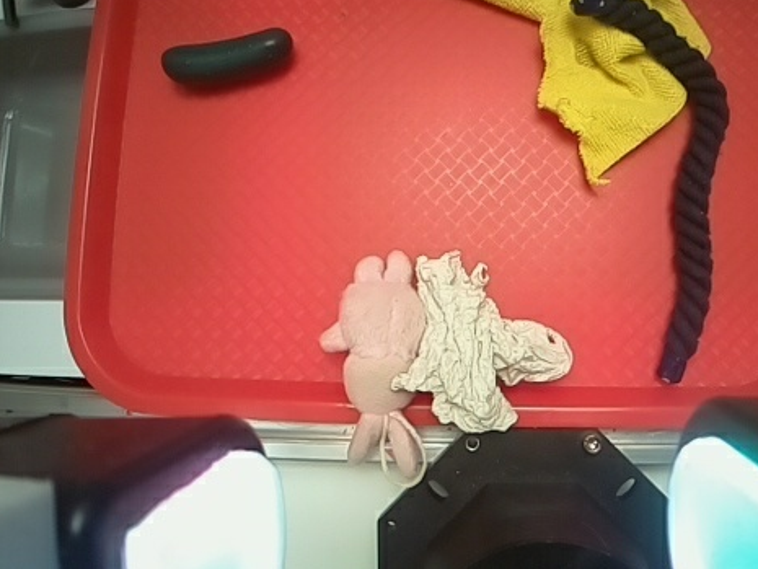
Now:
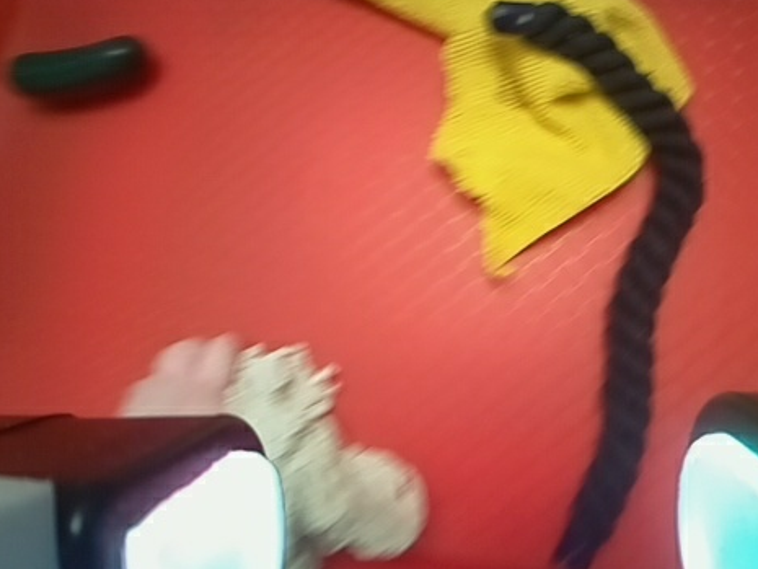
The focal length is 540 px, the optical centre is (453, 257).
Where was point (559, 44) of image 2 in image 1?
[624, 20]
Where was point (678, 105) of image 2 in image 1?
[705, 58]
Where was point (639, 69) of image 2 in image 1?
[678, 34]
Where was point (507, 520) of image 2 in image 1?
[621, 358]
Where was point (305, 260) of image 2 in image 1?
[447, 190]
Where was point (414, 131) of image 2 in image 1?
[516, 88]
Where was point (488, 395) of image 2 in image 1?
[595, 273]
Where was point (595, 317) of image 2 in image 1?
[663, 210]
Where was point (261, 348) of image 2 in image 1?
[426, 257]
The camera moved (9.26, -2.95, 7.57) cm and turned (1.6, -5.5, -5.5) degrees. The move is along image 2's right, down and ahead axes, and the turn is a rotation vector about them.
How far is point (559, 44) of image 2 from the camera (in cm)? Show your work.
Match in image 1: (624, 20)
Lens distortion: small
Corrected for the turn = (624, 20) rotated by (-1.6, 5.5, 5.5) degrees = (703, 50)
Parallax in x = 703 - 559 = 144 px
Pixels from centre = 703 - 453 = 250 px
Depth = (focal length * move right - pixels from centre * move ahead) / parallax = (540 * 9.26 - 250 * 7.57) / 144 = (5000.4 - 1892.5) / 144 = 3107.9 / 144 = 21.6 cm
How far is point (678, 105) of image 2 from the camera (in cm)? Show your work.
Match in image 1: (705, 58)
Lens distortion: small
Corrected for the turn = (705, 58) rotated by (-1.6, 5.5, 5.5) degrees = (787, 93)
Parallax in x = 787 - 678 = 109 px
Pixels from centre = 787 - 453 = 334 px
Depth = (focal length * move right - pixels from centre * move ahead) / parallax = (540 * 9.26 - 334 * 7.57) / 109 = (5000.4 - 2528.38) / 109 = 2472.02 / 109 = 22.7 cm
